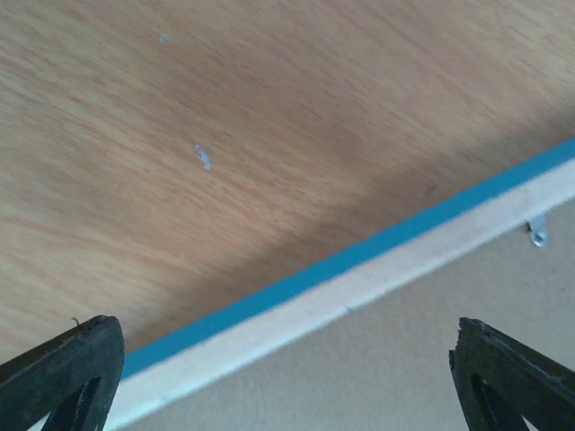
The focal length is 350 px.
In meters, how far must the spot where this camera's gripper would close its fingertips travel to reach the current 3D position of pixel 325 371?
0.062

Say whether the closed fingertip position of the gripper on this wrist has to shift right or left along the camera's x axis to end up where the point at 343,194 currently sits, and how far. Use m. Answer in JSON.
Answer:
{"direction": "right", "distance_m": 0.023}

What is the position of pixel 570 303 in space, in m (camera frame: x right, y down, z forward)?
(0.131, 0.041, 0.159)

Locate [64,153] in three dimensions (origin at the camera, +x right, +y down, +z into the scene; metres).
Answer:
(-0.076, -0.021, 0.121)

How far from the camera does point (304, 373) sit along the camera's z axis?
0.144 m

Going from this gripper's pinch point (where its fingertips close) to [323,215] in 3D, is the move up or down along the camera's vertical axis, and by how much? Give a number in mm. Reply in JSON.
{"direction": "up", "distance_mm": 33}

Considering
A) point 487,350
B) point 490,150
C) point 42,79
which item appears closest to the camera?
point 487,350

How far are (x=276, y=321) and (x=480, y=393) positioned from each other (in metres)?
0.065

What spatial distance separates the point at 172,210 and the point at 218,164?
2.4cm

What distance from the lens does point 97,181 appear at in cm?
12.4

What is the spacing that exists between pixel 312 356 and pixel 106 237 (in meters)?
0.092

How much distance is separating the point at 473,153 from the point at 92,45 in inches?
5.90

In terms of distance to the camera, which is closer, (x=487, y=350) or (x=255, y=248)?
(x=487, y=350)

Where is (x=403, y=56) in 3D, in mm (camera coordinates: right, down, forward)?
(46, -61, 136)

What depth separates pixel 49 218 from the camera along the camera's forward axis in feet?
0.402

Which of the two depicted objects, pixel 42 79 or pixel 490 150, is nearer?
pixel 42 79

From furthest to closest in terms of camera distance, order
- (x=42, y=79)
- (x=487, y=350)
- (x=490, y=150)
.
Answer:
(x=490, y=150)
(x=42, y=79)
(x=487, y=350)

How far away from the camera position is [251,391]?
141 mm

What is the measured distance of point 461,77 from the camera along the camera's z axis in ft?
0.462

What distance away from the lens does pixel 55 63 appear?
11.7cm

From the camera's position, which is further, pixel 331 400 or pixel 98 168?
pixel 331 400

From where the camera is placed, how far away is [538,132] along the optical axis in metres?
0.149

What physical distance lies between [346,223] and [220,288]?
0.182 ft

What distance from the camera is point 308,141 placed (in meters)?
0.134

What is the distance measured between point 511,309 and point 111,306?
0.168 metres

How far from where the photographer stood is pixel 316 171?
0.136 metres

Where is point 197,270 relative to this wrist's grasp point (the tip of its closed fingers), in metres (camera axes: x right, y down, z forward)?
(-0.034, -0.012, 0.037)
